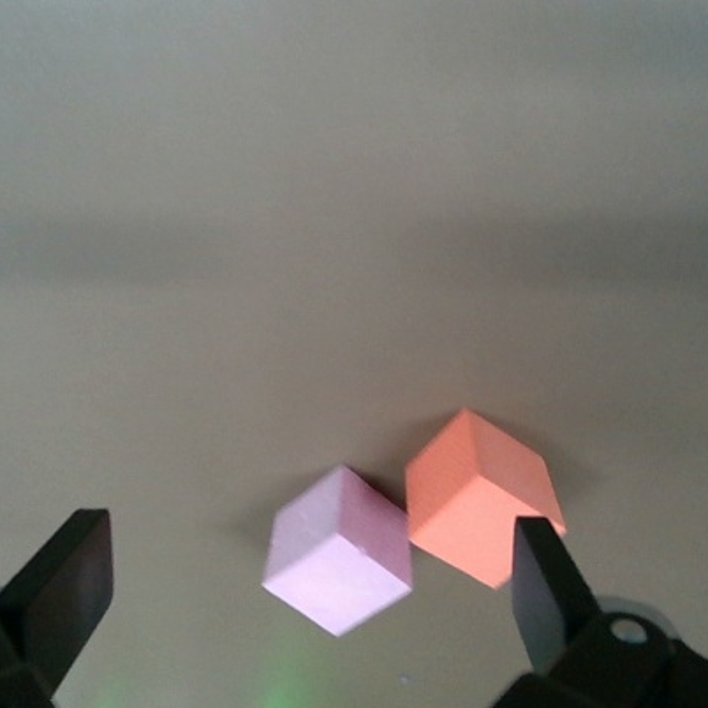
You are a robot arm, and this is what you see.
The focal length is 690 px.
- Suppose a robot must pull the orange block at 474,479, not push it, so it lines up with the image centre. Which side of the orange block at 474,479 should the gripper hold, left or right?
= left
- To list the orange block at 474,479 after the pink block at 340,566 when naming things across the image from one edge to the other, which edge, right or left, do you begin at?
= left
